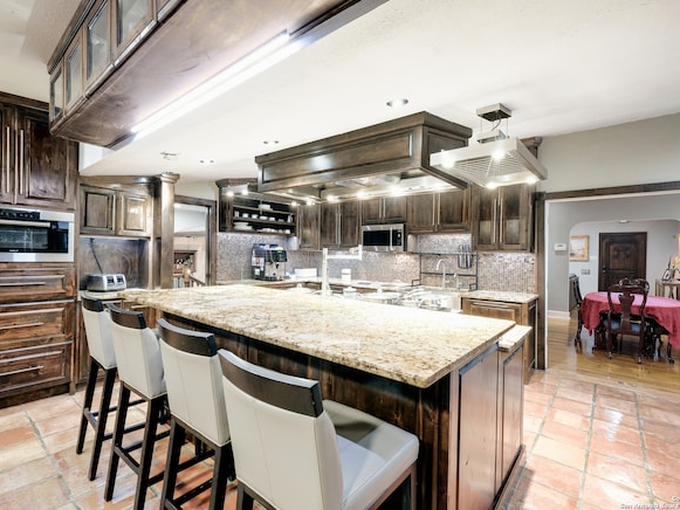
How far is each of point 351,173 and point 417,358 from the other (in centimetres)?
154

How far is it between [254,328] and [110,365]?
3.99 ft

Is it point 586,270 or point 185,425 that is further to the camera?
point 586,270

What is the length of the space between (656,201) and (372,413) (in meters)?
7.86

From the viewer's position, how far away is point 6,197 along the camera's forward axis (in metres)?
3.08

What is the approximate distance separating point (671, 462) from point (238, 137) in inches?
147

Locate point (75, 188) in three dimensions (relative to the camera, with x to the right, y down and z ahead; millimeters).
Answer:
(-2548, -638, 3468)

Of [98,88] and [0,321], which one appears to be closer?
[98,88]

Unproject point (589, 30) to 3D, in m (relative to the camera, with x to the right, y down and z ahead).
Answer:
(1.12, -1.00, 1.56)

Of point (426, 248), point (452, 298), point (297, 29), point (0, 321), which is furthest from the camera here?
point (426, 248)

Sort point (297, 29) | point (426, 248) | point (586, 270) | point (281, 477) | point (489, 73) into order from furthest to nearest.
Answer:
point (586, 270) → point (426, 248) → point (489, 73) → point (297, 29) → point (281, 477)

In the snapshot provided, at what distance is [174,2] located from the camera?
1.17 m

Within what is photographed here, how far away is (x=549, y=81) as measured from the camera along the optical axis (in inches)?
82.7

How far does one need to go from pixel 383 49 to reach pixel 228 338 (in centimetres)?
174

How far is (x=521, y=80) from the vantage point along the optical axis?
6.67ft

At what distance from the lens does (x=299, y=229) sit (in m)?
6.16

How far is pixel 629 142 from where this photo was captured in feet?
10.9

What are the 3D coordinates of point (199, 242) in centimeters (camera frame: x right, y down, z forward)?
(-199, -17, 506)

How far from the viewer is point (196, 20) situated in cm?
121

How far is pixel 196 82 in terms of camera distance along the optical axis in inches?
66.4

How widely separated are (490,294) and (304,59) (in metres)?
3.42

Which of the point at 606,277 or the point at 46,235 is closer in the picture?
the point at 46,235

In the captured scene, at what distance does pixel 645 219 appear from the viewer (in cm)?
667
